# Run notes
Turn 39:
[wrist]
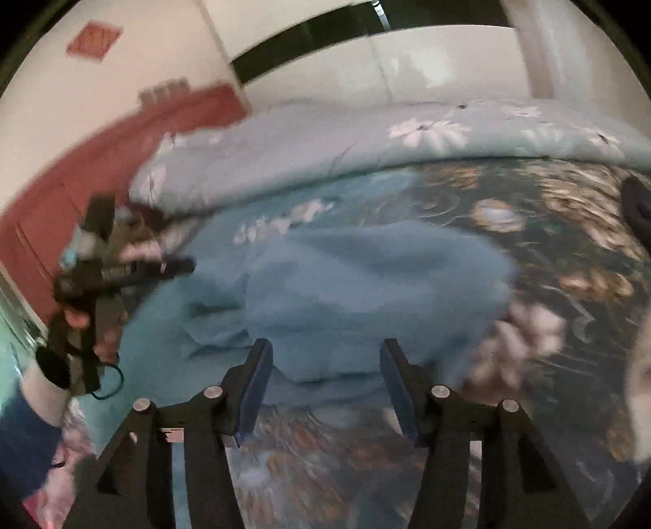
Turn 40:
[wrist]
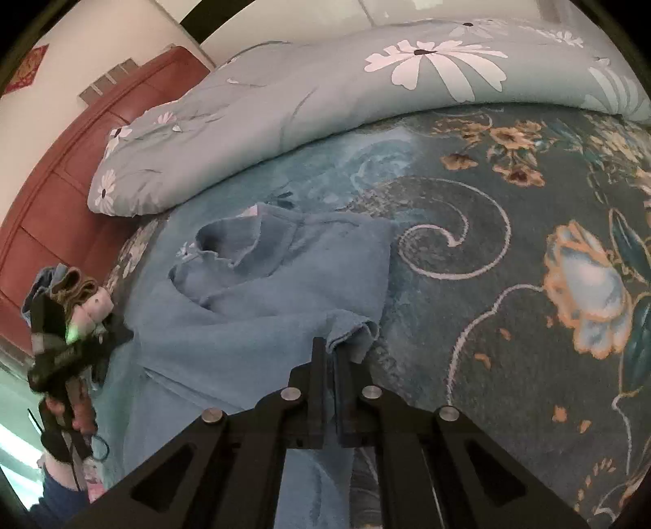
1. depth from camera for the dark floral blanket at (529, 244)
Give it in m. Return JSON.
{"estimate_m": 0.116}
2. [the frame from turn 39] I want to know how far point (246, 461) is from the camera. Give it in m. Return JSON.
{"estimate_m": 0.147}
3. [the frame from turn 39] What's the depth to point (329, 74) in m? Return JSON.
{"estimate_m": 1.277}
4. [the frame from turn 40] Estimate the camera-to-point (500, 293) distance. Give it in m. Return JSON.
{"estimate_m": 0.116}
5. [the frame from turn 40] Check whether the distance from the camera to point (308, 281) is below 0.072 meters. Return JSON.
{"estimate": false}
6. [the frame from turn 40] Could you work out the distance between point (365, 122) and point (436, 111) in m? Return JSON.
{"estimate_m": 0.091}
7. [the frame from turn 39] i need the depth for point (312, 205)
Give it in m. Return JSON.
{"estimate_m": 0.438}
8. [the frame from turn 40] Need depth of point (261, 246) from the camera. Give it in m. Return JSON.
{"estimate_m": 0.199}
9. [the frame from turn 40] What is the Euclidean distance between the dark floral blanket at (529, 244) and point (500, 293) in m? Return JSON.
{"estimate_m": 0.042}
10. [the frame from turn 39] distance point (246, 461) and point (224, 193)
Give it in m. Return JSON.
{"estimate_m": 0.648}
